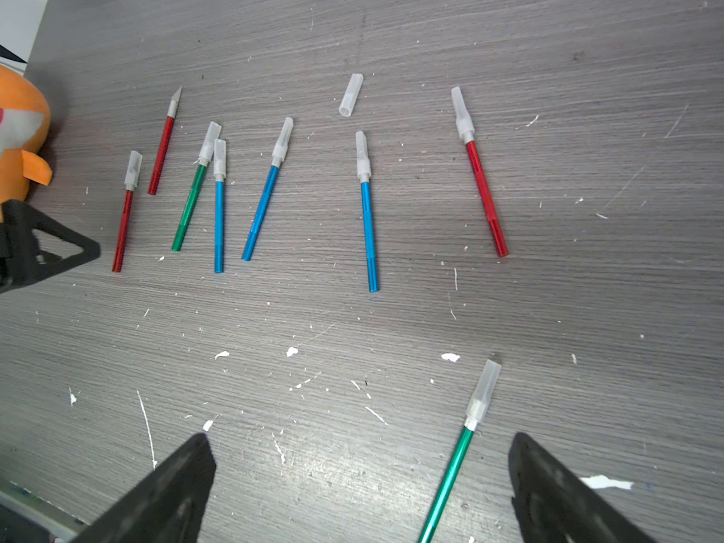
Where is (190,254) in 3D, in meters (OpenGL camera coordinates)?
(-0.190, 0.017, -0.338)

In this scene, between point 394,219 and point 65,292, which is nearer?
point 394,219

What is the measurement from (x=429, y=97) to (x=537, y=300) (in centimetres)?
19.3

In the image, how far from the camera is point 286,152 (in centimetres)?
31.9

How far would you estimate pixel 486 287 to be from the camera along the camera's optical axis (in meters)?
0.234

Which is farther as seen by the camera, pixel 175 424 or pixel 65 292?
pixel 65 292

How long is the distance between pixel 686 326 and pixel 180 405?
0.414 meters

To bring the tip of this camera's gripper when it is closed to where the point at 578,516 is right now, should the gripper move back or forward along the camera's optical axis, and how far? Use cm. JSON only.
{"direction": "back", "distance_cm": 3.0}

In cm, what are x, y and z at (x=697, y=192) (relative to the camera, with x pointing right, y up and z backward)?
(22.9, 5.0, -20.4)

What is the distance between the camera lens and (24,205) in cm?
26.2

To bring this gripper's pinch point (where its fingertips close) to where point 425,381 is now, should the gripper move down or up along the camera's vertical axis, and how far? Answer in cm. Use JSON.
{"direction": "down", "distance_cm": 2.9}

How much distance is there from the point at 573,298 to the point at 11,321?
0.661 m

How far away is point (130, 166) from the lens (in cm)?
38.6

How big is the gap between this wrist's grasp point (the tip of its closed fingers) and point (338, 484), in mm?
183

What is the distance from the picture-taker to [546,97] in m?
0.248

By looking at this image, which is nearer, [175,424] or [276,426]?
[276,426]

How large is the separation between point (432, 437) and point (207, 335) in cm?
23.2

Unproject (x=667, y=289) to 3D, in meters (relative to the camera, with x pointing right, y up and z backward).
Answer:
(0.203, -0.011, -0.198)

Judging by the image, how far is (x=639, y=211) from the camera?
0.695 feet

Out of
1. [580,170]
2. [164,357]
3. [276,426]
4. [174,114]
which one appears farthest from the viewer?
[174,114]

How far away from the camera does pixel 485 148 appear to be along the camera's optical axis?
0.256m

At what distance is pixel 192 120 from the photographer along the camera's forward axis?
38.0cm

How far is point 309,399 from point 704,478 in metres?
0.262

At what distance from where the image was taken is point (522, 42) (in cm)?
26.4

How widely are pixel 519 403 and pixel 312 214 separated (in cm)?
22.9

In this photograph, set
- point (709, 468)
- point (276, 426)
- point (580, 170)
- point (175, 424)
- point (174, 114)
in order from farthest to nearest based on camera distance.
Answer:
point (174, 114), point (175, 424), point (276, 426), point (580, 170), point (709, 468)

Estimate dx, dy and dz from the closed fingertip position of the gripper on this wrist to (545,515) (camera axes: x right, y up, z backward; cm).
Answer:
(4.6, -0.7, 1.8)
